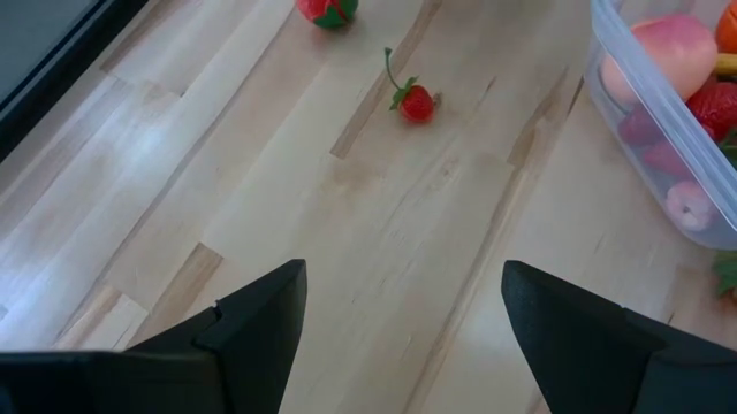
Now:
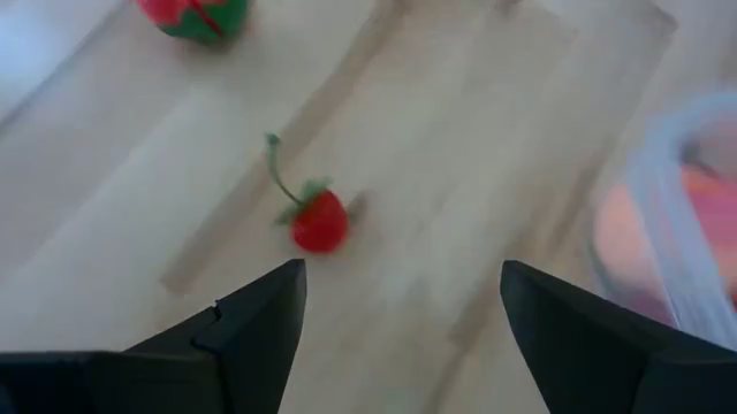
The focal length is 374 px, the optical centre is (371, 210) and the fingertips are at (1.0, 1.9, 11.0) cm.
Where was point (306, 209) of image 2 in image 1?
[408, 93]
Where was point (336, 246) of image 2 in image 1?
[428, 119]
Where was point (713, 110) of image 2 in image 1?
out of view
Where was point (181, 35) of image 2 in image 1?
[322, 25]
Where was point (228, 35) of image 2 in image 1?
[350, 20]
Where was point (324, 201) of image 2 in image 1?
[417, 91]
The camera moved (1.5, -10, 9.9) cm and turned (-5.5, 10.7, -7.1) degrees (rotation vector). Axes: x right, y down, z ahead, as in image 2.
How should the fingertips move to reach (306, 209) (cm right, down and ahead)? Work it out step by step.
Same point in image 1: (408, 93)
Lens distortion: small
Without the rotation = (408, 93) rotated by (5.5, -10.7, 7.1) degrees = (355, 54)
Shift in y = 54 − 209 = -155 px
Pixels from centre = 54 − 210 = -156 px
Depth = (focal length × move down − pixels from centre × move ahead) / shift = (374 × (-10) − (-156) × 9.9) / (-155) = (-3740 − (-1544.4)) / (-155) = -2195.6 / (-155) = 14.2 cm
Right of the camera = (x − centre x) × depth / focal length = (306 − 371) × 14.2 / 374 = -2.5 cm
Down from the camera = (y − centre y) × depth / focal length = (209 − 210) × 14.2 / 374 = 0.0 cm
Offset = (right, down, depth) − fingertips = (-2.5, 0.0, 14.2) − (1.0, 1.9, 11.0) = (-3.5, -1.9, 3.2) cm
Between the fingers? no
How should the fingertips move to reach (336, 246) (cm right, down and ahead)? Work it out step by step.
Same point in image 1: (428, 119)
Lens distortion: small
Without the rotation = (428, 119) rotated by (5.5, -10.7, 7.1) degrees = (372, 85)
Shift in y = 85 − 246 = -161 px
Pixels from centre = 85 − 210 = -125 px
Depth = (focal length × move down − pixels from centre × move ahead) / shift = (374 × (-10) − (-125) × 9.9) / (-161) = (-3740 − (-1237.5)) / (-161) = -2502.5 / (-161) = 15.5 cm
Right of the camera = (x − centre x) × depth / focal length = (336 − 371) × 15.5 / 374 = -1.5 cm
Down from the camera = (y − centre y) × depth / focal length = (246 − 210) × 15.5 / 374 = 1.5 cm
Offset = (right, down, depth) − fingertips = (-1.5, 1.5, 15.5) − (1.0, 1.9, 11.0) = (-2.5, -0.4, 4.5) cm
Between the fingers? no
